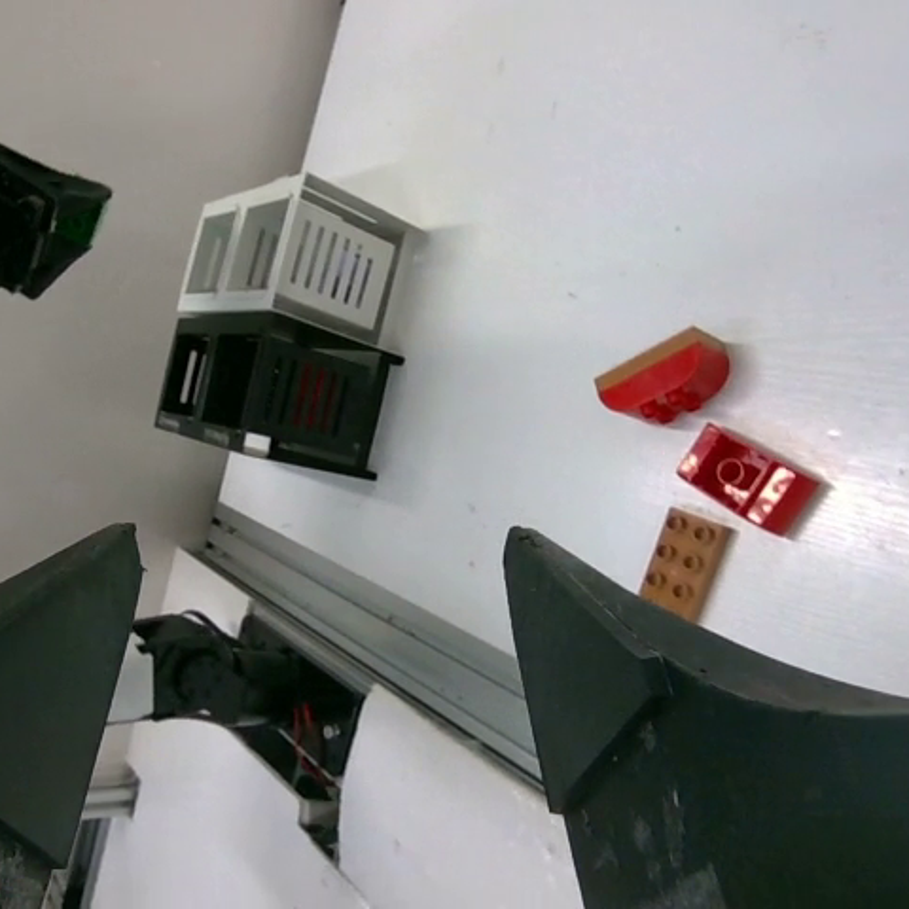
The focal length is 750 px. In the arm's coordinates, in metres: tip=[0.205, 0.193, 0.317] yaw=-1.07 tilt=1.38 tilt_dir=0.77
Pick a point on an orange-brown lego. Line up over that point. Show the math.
Orange-brown lego: pixel (692, 544)
Spot straight below the gripper: (903, 649)
Gap right in the picture ≈ -0.079 m
Gap up in the picture ≈ 0.060 m
Picture right, in the arm's axes = (cos(yaw), sin(yaw)) = (cos(-1.07), sin(-1.07)) = (0.480, -0.877)
Picture up, in the arm's axes = (-sin(yaw), cos(yaw)) = (0.877, 0.480)
Move = gap right × picture right + gap up × picture up = -0.079 × (0.480, -0.877) + 0.060 × (0.877, 0.480) = (0.015, 0.098) m
Target = tip + move = (0.205, 0.193) + (0.015, 0.098) = (0.220, 0.291) m
Distance to move = √(0.015² + 0.098²) = 0.099 m
Lined up to begin with (within 0.02 m)? 0.099 ≥ 0.02, so no
